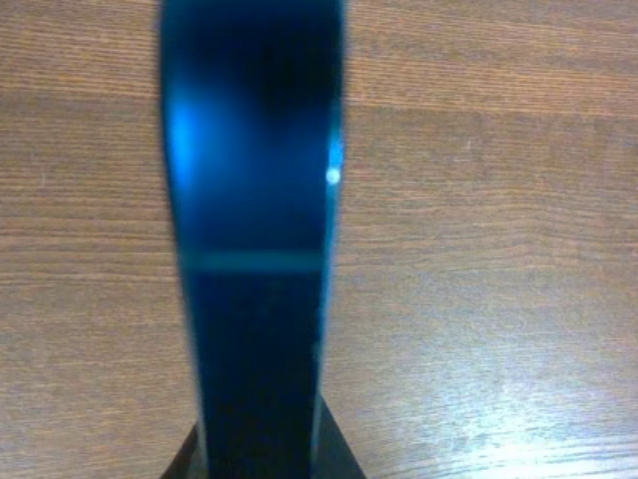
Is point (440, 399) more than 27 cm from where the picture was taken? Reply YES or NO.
YES

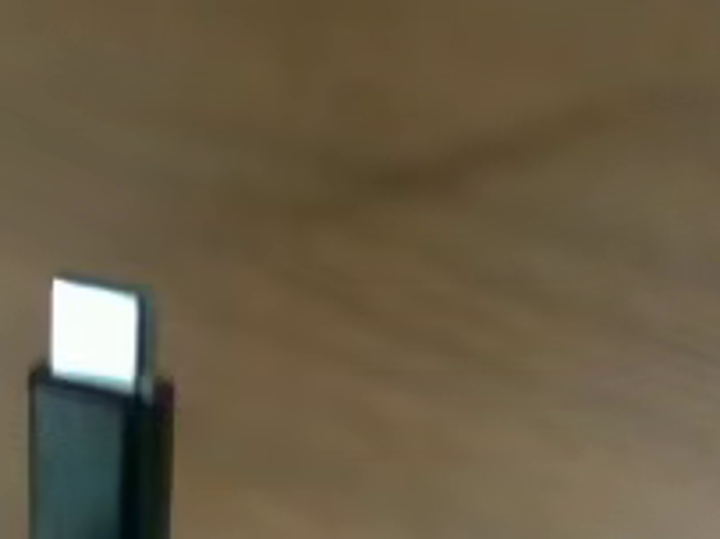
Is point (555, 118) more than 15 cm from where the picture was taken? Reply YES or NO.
YES

